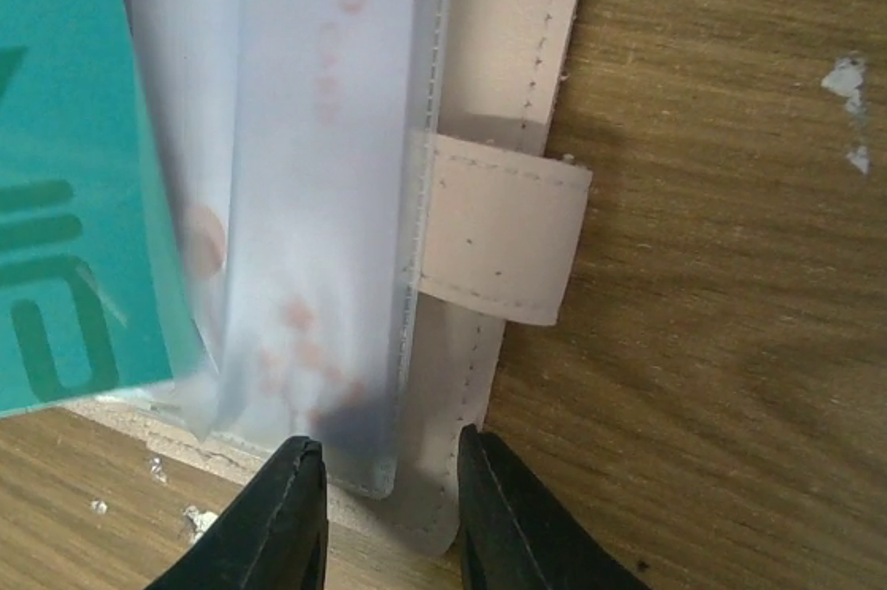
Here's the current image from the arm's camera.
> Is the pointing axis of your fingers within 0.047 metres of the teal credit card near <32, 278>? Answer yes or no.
No.
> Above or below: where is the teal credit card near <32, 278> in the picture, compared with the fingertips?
Above.
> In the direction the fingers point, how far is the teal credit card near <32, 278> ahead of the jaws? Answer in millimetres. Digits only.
13
